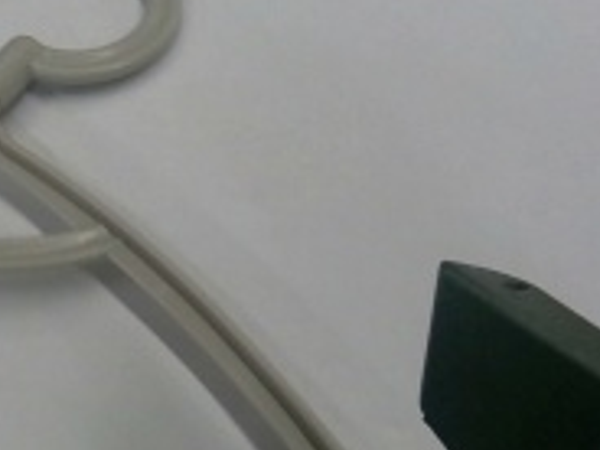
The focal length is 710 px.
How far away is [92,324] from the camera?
0.175 m

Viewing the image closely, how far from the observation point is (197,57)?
0.221m

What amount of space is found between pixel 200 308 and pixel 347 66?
91 millimetres

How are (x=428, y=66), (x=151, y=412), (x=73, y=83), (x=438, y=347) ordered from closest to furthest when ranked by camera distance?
(x=438, y=347), (x=151, y=412), (x=73, y=83), (x=428, y=66)

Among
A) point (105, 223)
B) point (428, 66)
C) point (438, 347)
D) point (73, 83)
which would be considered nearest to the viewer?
point (438, 347)

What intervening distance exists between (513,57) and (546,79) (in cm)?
1.2

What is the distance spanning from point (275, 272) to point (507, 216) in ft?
0.214

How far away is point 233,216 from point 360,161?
0.040 metres

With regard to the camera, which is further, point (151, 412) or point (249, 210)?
point (249, 210)

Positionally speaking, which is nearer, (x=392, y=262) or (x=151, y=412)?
(x=151, y=412)

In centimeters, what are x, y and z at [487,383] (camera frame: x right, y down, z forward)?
(2.2, 2.0, 9.3)

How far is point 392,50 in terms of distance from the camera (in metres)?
0.232

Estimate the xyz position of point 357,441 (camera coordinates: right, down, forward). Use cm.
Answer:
(1.3, 5.2, 17.1)

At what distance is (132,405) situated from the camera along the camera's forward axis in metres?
0.166

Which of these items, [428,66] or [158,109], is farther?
[428,66]

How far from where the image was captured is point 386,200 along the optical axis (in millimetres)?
205

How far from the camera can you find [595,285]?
0.661 feet

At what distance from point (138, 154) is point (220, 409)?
77 millimetres

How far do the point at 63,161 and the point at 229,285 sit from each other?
0.061m

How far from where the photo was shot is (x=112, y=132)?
204 millimetres

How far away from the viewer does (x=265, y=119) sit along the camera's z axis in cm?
21.3

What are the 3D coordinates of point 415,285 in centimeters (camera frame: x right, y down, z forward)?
(2.9, 1.6, 19.4)

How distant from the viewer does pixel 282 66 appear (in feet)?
0.732
